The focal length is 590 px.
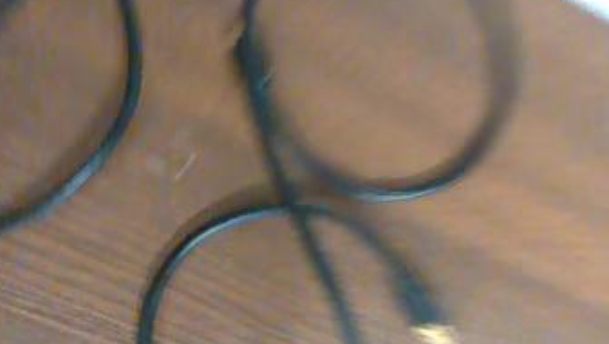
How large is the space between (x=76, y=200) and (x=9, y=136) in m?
0.038

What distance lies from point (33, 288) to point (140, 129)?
0.261ft

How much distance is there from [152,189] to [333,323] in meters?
0.101

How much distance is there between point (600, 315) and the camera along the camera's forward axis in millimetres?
283

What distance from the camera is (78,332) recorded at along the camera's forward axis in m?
0.267

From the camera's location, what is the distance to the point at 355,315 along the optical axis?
275 mm

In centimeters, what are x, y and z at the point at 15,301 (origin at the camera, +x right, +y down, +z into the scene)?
(-11.8, 5.4, 26.7)

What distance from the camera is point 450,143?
286 mm

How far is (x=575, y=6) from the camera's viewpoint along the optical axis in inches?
11.69

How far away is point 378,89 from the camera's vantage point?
0.286 metres

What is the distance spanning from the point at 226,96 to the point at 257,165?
3.5 cm

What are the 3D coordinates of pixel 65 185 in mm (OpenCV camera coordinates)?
(-100, 6, 273)

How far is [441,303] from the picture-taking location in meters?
0.278

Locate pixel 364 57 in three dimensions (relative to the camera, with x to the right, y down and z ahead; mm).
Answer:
(30, -56, 287)

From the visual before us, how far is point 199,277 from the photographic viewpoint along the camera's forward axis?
273 millimetres

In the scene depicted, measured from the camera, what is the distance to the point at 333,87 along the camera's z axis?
11.21 inches

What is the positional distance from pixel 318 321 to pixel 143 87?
13.2cm

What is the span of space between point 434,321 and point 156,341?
4.98 inches
